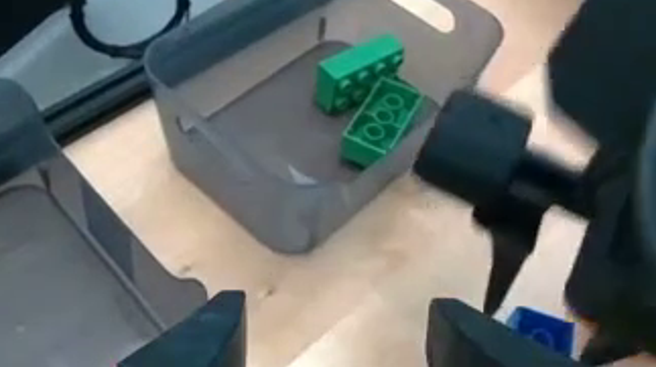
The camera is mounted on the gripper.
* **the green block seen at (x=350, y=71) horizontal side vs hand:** right
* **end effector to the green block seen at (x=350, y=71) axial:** 353 millimeters
